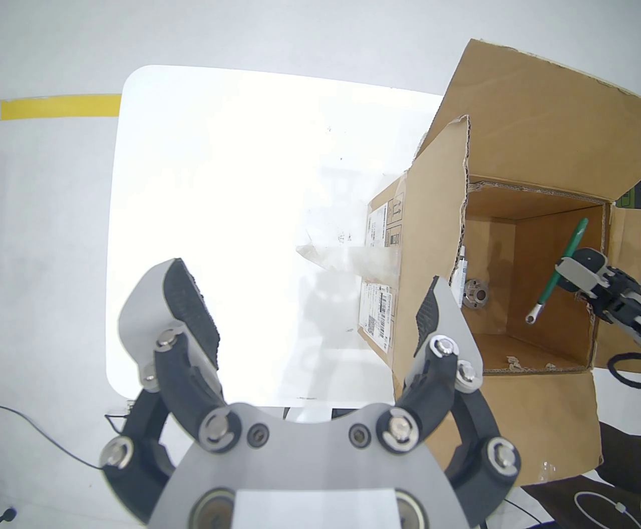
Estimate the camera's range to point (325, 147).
42.1 centimetres
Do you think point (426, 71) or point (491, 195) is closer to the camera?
point (491, 195)
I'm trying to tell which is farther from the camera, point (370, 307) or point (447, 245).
point (370, 307)
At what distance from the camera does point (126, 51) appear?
40.8 centimetres
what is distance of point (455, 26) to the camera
46.0 centimetres
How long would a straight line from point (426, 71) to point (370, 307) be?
47.8 centimetres
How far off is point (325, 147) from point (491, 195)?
27.0 centimetres
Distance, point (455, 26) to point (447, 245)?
63.0 centimetres
